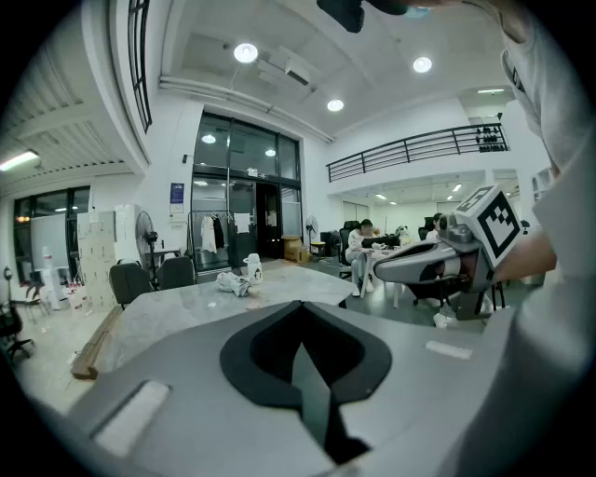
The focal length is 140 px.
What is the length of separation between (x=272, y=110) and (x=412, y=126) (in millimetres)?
4273

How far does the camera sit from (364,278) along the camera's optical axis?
1.772 m

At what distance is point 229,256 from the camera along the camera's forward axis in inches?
136.66

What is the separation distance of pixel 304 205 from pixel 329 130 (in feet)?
10.823

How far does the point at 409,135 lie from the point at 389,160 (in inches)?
40.45

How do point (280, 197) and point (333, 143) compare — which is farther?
point (333, 143)

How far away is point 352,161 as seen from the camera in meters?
4.460

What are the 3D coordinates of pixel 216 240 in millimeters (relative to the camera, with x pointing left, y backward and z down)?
(1824, -2790, 136)

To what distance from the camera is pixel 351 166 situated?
181.29 inches

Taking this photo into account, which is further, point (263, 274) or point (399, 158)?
point (399, 158)

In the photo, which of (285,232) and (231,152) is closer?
(231,152)

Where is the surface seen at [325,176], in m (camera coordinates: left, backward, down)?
(-1.015, -5.382, -2.349)

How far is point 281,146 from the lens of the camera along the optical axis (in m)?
4.481

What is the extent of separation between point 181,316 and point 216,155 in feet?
13.251

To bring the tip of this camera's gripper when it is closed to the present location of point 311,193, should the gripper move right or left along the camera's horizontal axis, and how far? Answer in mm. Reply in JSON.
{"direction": "right", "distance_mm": 391}

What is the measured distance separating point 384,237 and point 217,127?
4.783 metres

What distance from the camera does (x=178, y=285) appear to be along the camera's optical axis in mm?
1183

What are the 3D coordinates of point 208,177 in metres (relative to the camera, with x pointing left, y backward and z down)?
(2.324, -3.025, -1.443)

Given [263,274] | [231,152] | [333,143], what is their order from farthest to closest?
[333,143]
[231,152]
[263,274]

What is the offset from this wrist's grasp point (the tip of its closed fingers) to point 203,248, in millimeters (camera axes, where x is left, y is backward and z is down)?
(2182, -2670, 255)

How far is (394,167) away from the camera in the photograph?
3529mm

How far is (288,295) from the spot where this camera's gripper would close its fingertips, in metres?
0.600

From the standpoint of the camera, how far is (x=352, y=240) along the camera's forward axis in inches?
88.86

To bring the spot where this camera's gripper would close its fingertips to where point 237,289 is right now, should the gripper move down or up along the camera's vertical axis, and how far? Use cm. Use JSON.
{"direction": "down", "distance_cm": 21.9}

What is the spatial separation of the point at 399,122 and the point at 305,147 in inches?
130.19

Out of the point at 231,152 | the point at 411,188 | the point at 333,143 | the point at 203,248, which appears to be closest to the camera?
the point at 203,248

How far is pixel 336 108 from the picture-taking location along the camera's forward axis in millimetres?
3465
